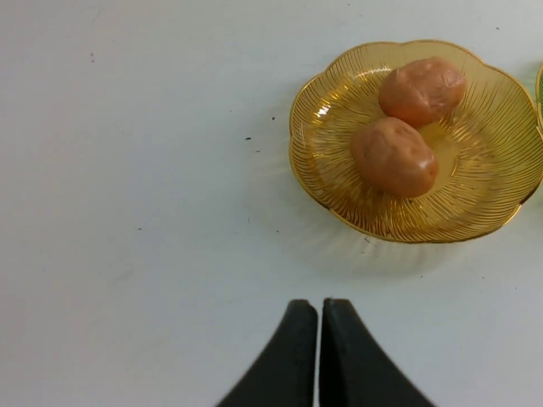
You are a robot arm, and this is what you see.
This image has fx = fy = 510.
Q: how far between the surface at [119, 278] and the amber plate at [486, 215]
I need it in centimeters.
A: 34.6 cm.
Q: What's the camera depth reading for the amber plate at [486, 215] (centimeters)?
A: 46.0 cm.
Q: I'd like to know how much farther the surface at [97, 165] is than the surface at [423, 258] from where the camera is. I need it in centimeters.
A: 9.1 cm.
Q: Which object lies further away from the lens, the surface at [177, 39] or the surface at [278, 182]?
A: The surface at [177, 39].
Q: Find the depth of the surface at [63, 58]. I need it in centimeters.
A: 64.1 cm.
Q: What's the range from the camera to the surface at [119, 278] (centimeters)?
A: 48.8 cm.
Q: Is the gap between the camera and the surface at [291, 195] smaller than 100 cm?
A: Yes.
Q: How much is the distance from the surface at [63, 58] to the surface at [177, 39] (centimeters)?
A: 13.9 cm.
